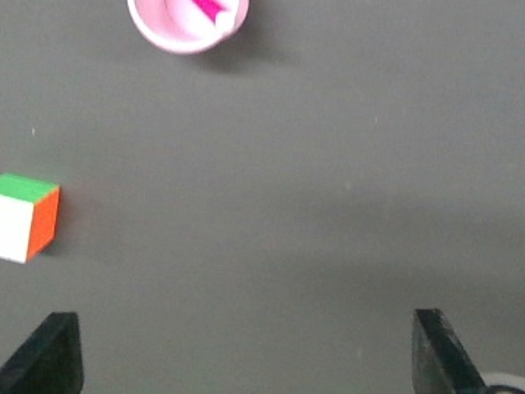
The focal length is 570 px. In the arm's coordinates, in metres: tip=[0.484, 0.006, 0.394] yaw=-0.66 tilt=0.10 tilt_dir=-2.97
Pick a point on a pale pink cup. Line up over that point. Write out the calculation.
Pale pink cup: pixel (167, 16)
Going straight down, the gripper lands at: (301, 131)
Gap right in the image ≈ -0.116 m
Gap up in the image ≈ 0.112 m
Image right, in the arm's axes = (cos(yaw), sin(yaw)) = (cos(-0.66), sin(-0.66)) = (0.790, -0.613)
Image up, in the arm's axes = (-sin(yaw), cos(yaw)) = (0.613, 0.790)
Move = gap right × image right + gap up × image up = -0.116 × (0.790, -0.613) + 0.112 × (0.613, 0.790) = (-0.023, 0.160) m
Target = tip + move = (0.484, 0.006) + (-0.023, 0.160) = (0.461, 0.166) m
Length of the move = √((-0.023)² + 0.160²) = 0.162 m
Lined up before the move (within 0.02 m)? 0.162 ≥ 0.02, so no
